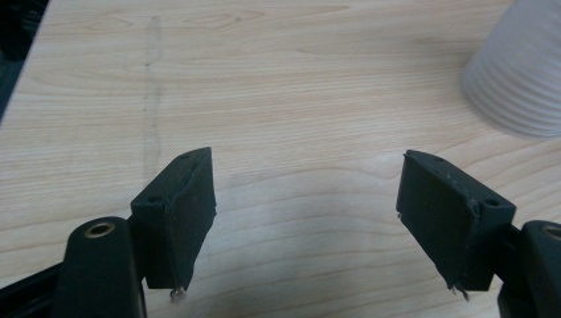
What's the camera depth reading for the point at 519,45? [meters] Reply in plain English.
The point at 519,45 sits 0.147m from the camera.
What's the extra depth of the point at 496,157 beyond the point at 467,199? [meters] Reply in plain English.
The front-to-back separation from the point at 467,199 back to the point at 496,157 is 0.089m.
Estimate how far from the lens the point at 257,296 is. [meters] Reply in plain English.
In camera coordinates, the point at 257,296 has a depth of 0.115m.
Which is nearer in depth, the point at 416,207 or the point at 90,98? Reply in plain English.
Between the point at 416,207 and the point at 90,98, the one that comes first in depth is the point at 416,207.
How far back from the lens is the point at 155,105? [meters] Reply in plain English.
In this image, the depth of the point at 155,105 is roughly 0.169m.
